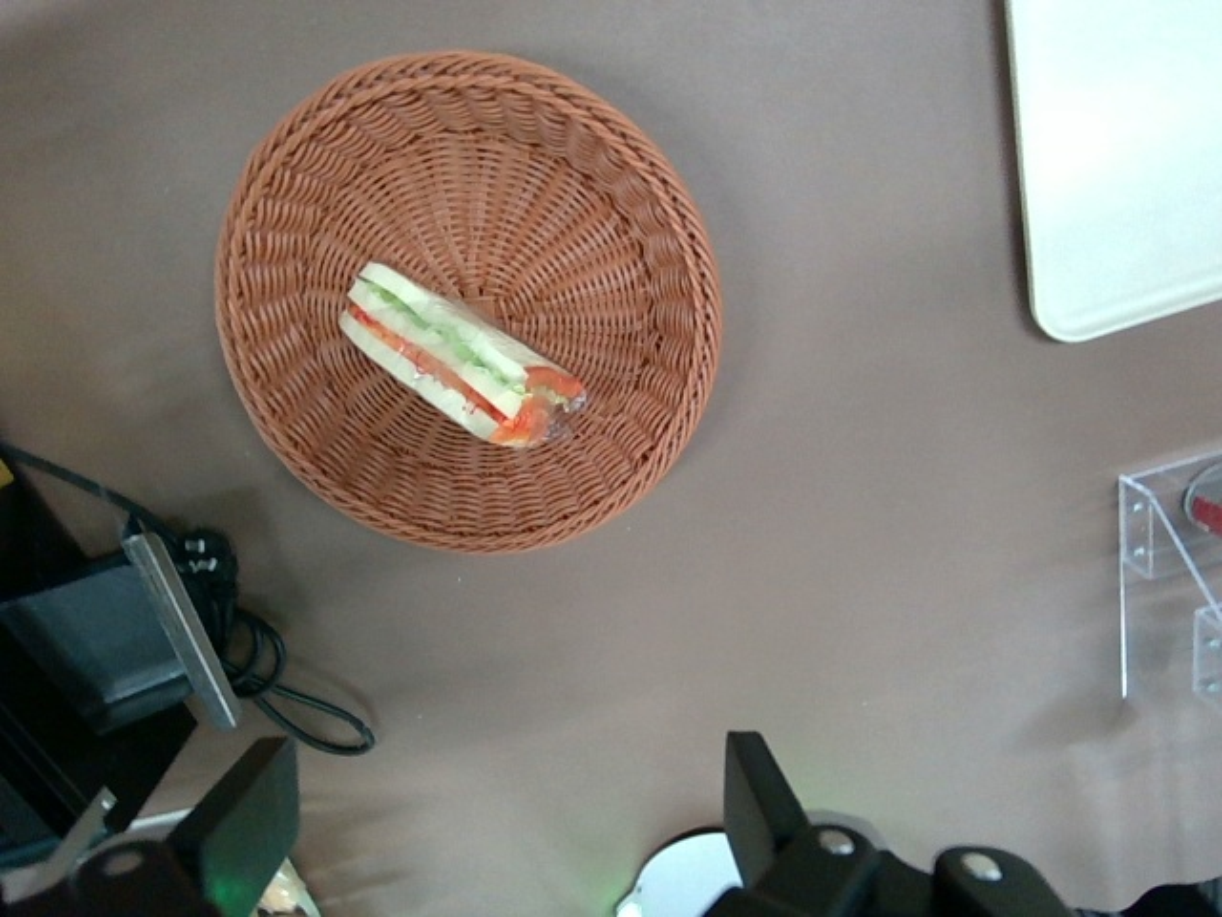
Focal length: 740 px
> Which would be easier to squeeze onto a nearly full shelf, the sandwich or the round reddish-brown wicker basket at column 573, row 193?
the sandwich
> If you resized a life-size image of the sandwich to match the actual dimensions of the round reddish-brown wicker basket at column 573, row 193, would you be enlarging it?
yes
